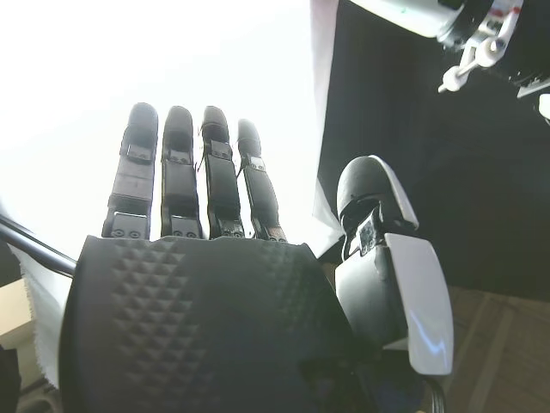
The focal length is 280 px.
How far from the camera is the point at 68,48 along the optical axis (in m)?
0.294

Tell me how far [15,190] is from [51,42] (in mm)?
184

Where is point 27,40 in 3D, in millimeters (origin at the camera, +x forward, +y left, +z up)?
(273, 270, 196)

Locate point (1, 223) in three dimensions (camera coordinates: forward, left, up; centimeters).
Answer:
(32.1, 34.3, -0.2)

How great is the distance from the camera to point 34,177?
33.4cm

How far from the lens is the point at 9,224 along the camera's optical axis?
328 millimetres

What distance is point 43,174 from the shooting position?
0.338 metres

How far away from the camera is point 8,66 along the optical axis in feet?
0.902

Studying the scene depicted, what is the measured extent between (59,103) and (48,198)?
0.126 m

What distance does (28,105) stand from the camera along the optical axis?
299 mm

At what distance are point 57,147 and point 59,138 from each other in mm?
12

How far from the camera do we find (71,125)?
33.1cm

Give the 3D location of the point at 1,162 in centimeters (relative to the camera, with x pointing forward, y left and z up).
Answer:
(30.8, 33.0, 7.2)

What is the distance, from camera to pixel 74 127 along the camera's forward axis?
335 millimetres

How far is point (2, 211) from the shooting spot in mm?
331
